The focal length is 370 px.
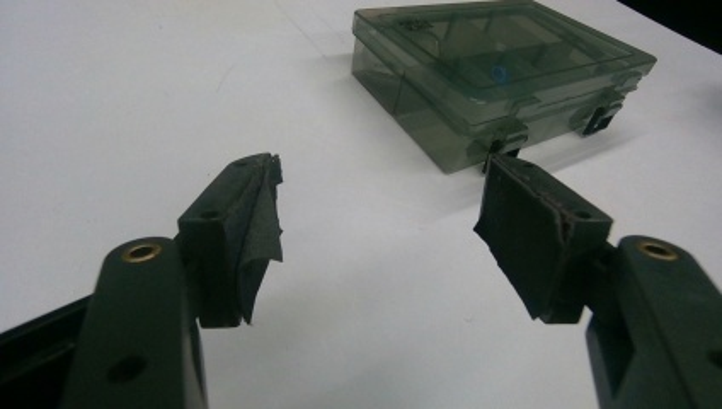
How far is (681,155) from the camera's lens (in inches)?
12.17

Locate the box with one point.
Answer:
(501,72)

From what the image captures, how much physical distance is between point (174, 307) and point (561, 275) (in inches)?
3.01

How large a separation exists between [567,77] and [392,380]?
21.7 cm

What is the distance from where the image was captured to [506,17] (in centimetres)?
33.2

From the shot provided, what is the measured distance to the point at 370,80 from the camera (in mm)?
277

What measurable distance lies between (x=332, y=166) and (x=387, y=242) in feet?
0.200

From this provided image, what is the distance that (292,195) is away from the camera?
0.204 m

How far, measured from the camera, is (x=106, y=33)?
0.271 m

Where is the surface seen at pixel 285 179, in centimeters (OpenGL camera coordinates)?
(-4.3, 1.4, -21.1)

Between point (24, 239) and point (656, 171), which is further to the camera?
point (656, 171)

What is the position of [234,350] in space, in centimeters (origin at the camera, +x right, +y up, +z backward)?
(-5.1, -5.8, -14.7)

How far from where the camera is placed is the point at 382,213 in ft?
0.681

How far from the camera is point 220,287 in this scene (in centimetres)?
7.8

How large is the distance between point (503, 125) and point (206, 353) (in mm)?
196

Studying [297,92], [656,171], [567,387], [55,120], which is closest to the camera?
[567,387]

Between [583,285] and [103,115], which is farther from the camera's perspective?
[103,115]

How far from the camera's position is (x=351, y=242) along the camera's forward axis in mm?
191
